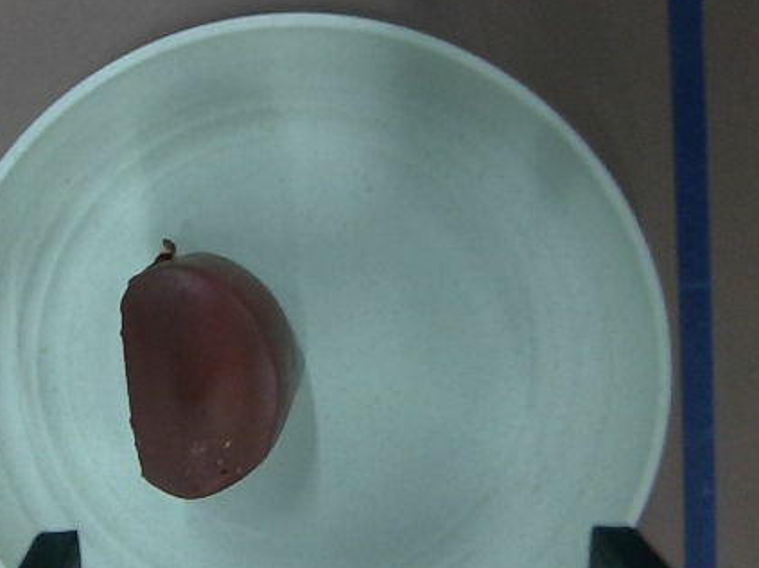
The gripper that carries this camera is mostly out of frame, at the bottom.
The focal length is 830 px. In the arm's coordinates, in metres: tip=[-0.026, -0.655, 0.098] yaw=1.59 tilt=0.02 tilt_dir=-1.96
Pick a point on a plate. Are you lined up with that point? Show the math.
Plate: pixel (453, 257)
Going straight down, the gripper lands at: (311, 413)
Gap right in the picture ≈ 0.041 m
Gap up in the picture ≈ 0.046 m
Picture right, in the arm's axes = (cos(yaw), sin(yaw)) = (cos(1.59), sin(1.59)) = (-0.019, 1.000)
Picture up, in the arm's axes = (-sin(yaw), cos(yaw)) = (-1.000, -0.019)
Move = gap right × picture right + gap up × picture up = 0.041 × (-0.019, 1.000) + 0.046 × (-1.000, -0.019) = (-0.047, 0.040) m
New position = tip + move = (-0.026, -0.655) + (-0.047, 0.040) = (-0.073, -0.615) m
Length of the move = √((-0.047)² + 0.040²) = 0.062 m
Lined up (within 0.02 m)? 0.062 ≥ 0.02, so no
